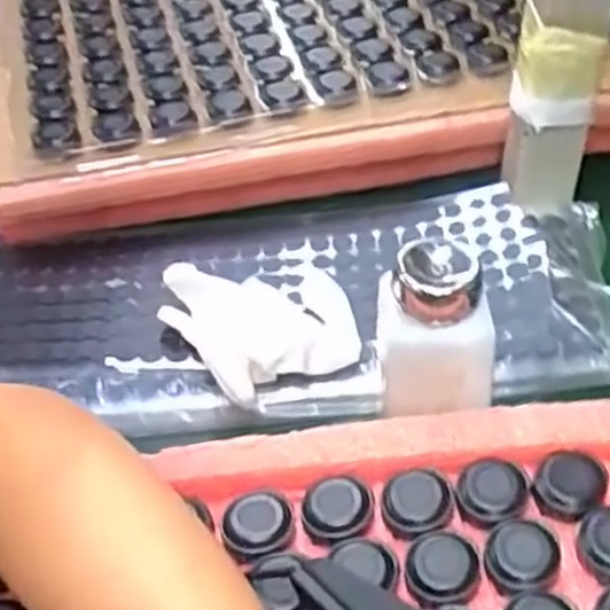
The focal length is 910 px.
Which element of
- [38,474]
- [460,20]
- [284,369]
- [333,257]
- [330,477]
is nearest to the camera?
[38,474]

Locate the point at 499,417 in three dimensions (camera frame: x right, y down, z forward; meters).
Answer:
(0.084, 0.049, 0.387)

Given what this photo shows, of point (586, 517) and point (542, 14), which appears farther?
point (542, 14)

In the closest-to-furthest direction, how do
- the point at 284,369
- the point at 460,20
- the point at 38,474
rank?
the point at 38,474
the point at 284,369
the point at 460,20

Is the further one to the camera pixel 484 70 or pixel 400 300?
pixel 484 70

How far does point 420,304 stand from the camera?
39.7cm

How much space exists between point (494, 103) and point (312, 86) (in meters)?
0.125

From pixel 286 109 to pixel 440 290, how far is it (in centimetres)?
26.7

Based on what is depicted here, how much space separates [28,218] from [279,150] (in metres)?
0.170

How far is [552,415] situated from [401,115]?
0.286m

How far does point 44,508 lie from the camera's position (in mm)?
319

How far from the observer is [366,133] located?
60.5 centimetres

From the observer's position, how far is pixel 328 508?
1.214ft

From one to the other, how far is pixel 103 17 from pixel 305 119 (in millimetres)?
224

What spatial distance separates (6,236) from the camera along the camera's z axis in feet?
2.039

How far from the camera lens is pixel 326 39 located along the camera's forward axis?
26.65 inches

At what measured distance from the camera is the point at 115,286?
1.891 feet

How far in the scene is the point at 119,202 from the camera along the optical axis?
1.990ft

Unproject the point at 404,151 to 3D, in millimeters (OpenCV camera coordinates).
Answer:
(67, -103, 611)

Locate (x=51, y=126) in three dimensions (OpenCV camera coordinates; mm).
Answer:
(-164, -116, 605)

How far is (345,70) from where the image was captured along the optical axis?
2.080ft

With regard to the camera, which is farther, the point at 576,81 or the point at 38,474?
the point at 576,81

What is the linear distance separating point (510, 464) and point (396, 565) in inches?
2.54
